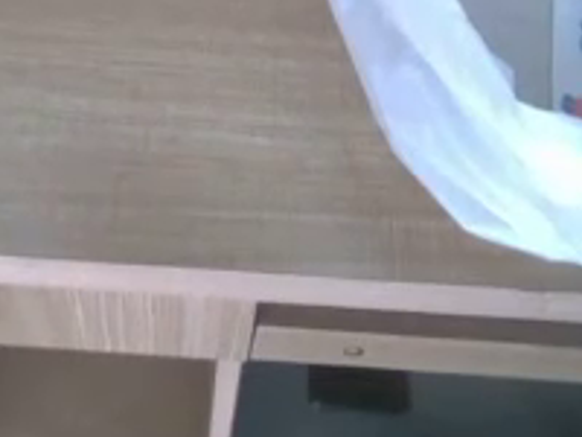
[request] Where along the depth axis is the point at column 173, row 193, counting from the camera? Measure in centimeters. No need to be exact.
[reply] 43 cm.
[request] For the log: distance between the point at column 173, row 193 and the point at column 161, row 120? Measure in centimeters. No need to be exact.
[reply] 4 cm.
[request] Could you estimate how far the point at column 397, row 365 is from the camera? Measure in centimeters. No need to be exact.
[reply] 56 cm.
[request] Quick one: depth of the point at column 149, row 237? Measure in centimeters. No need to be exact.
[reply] 42 cm.
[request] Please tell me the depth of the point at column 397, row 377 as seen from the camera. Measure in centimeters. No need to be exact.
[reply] 117 cm.
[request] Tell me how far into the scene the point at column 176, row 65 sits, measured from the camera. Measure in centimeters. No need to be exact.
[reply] 47 cm.
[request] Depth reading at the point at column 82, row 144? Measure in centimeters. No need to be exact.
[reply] 44 cm.
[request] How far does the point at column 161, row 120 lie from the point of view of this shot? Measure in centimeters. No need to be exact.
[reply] 45 cm.
